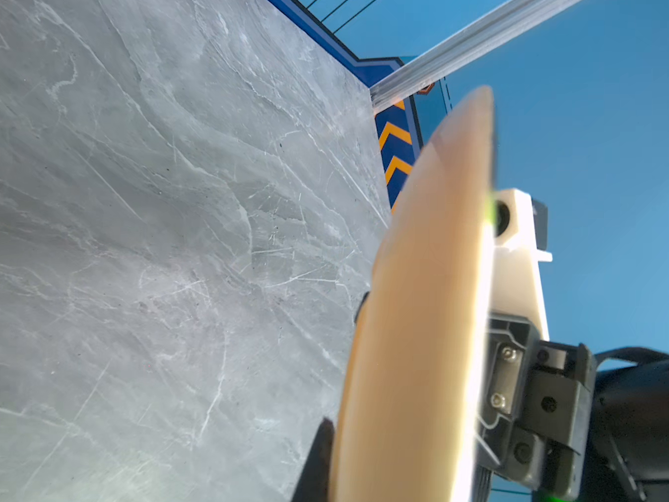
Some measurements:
[request] Camera-to-point (301,265) range?
[reply] 44.0 cm
[request] Are the camera and point (374,28) separated by more than 30 cm? Reply YES or NO.
[reply] YES
[request] closer to camera: point (158,357) or point (293,45)?
[reply] point (158,357)
[request] Along the viewing direction, how far away is point (422,110)?
[reply] 73.9 cm
[request] distance point (146,141) and point (374,28)
[reply] 50.0 cm
[request] I want to know how far point (158,357) is from point (301,265).
[reply] 19.6 cm
[request] Distance of point (422,110) relative to point (292,461)?
[reply] 67.6 cm
[request] How far from the camera would you say point (292,461) is?
[reply] 36.3 cm
